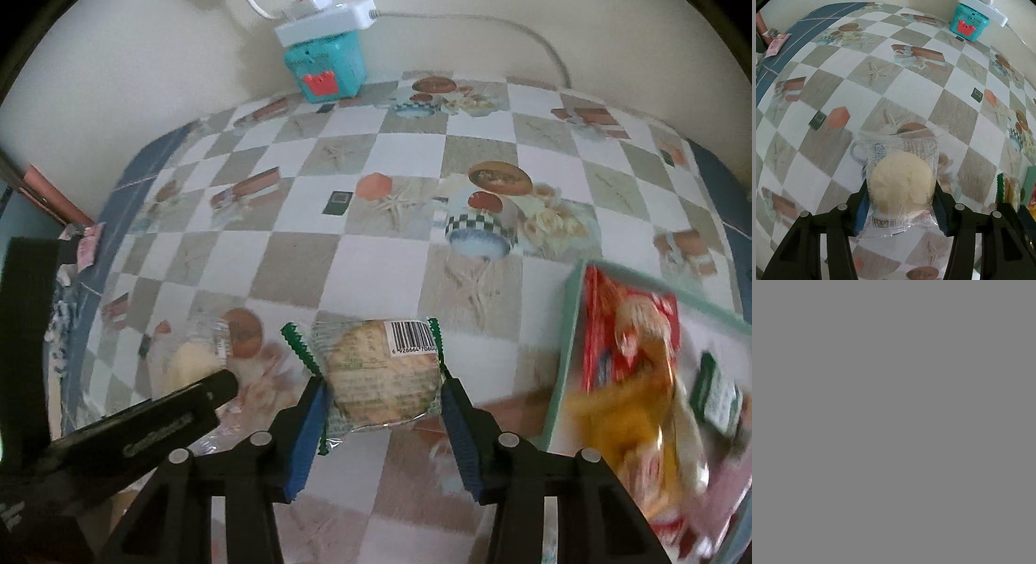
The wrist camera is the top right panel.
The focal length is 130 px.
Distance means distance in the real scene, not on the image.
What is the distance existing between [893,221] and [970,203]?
121 mm

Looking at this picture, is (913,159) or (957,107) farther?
(957,107)

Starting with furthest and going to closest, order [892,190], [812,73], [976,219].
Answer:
1. [812,73]
2. [892,190]
3. [976,219]

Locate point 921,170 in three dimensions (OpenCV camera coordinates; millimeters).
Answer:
(20, 24, 100)

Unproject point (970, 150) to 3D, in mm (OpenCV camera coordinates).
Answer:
(106, 14, 166)

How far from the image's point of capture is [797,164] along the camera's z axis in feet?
0.486

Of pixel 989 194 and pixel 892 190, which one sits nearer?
pixel 892 190

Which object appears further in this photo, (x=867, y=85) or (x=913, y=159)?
(x=867, y=85)

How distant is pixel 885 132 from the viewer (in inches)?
6.48

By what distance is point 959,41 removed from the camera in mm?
224

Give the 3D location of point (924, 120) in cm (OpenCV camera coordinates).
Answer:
(3.8, -2.6, 17.1)

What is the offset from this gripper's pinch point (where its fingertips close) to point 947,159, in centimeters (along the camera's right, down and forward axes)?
(6.4, -1.8, 3.4)

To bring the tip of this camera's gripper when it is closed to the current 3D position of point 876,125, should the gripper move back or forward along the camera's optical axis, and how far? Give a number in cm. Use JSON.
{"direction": "forward", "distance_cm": 3.8}

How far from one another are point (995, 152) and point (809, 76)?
342mm

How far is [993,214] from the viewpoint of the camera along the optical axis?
59mm

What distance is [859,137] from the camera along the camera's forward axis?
0.160 m

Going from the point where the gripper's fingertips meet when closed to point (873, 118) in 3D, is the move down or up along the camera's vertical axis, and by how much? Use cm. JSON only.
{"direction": "up", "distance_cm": 7.0}

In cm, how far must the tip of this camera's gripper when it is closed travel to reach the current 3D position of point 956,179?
8.1

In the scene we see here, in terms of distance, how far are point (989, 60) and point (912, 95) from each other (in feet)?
0.820

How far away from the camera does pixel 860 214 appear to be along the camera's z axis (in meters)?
0.077

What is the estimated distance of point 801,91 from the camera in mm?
172

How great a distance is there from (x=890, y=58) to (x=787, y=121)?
19.9 centimetres

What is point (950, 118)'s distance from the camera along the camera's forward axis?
0.175 meters

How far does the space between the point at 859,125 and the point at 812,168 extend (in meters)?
0.087

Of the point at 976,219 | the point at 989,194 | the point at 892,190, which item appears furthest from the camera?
the point at 989,194

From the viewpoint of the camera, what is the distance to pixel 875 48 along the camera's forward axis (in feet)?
0.649

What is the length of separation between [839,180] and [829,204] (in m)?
0.036
